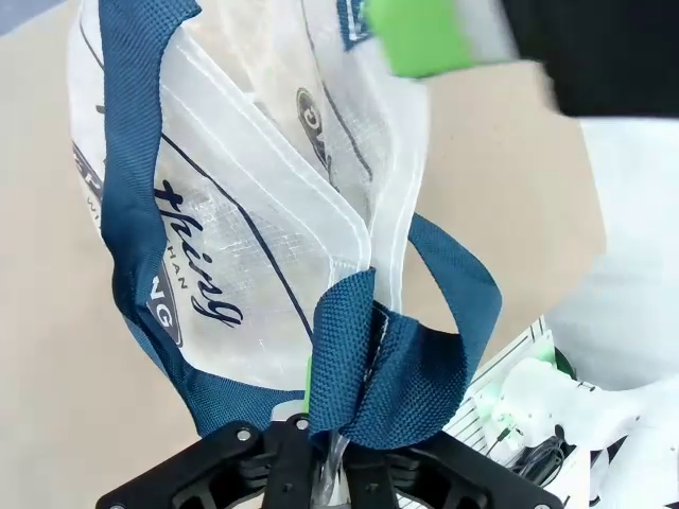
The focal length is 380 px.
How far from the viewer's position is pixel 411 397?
0.090 metres

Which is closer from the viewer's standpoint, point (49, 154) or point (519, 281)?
point (49, 154)

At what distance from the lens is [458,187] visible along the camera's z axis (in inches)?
17.26

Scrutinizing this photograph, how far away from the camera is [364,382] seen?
3.61 inches

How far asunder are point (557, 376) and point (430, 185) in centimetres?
45.6

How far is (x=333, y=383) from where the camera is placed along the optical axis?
9.0 cm

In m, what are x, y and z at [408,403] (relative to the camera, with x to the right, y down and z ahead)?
(0.015, 0.031, 0.089)

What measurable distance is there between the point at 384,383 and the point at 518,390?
26.48 inches

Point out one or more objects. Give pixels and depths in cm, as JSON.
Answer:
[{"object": "navy strap handle", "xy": [408, 366], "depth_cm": 9.2}]

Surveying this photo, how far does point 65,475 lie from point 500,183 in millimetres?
636

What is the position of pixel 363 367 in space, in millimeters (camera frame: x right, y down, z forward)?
(4, 23, 92)

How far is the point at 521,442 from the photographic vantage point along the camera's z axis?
0.711m

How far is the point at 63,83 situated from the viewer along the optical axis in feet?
0.854

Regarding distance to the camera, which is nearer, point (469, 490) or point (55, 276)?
point (469, 490)

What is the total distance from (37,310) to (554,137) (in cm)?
69.8

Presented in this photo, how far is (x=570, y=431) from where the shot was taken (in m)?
0.542

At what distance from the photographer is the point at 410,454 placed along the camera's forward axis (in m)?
0.089
